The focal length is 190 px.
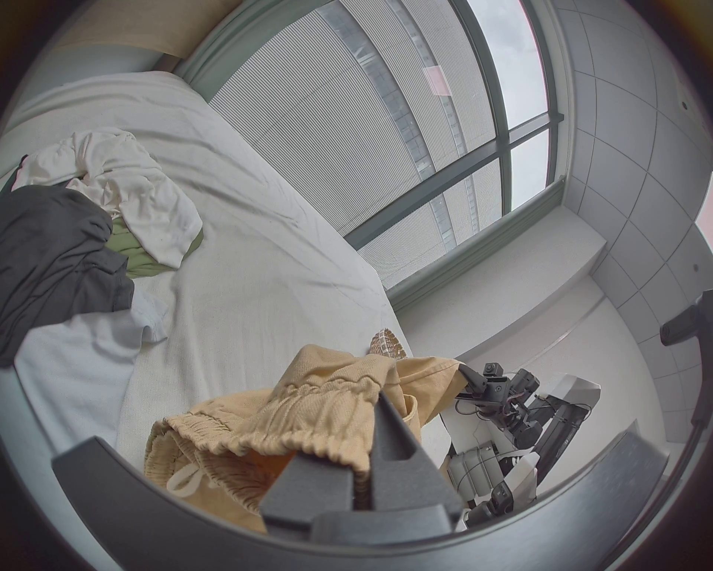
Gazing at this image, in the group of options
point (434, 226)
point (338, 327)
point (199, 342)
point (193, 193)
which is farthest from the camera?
point (434, 226)

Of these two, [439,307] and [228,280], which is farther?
[439,307]

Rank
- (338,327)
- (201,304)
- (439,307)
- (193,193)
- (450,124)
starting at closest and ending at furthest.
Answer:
1. (201,304)
2. (193,193)
3. (338,327)
4. (450,124)
5. (439,307)

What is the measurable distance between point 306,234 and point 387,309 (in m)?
0.772

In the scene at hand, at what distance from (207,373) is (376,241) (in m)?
1.482

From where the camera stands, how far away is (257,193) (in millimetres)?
580

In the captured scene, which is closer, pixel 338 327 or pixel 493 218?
pixel 338 327

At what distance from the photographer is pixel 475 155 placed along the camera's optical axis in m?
1.218

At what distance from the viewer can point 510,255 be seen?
70.52 inches

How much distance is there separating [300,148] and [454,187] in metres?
1.202

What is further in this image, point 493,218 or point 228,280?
point 493,218

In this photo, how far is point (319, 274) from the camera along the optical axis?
0.667 m

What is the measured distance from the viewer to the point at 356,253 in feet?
4.719

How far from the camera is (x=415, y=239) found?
64.80 inches

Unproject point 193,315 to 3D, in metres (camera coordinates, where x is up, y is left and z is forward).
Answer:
(-0.042, 0.236, 0.225)

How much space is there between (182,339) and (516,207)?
2.767 metres

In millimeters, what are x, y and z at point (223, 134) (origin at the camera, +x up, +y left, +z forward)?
(608, 535, 547)

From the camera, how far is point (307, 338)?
430 millimetres

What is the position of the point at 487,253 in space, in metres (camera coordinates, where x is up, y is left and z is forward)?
(0.359, -1.442, 1.867)

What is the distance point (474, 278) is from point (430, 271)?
57.1 cm

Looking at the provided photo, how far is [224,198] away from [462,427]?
118.20 inches

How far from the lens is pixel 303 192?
115.8 centimetres

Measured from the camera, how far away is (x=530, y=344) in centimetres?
185.3
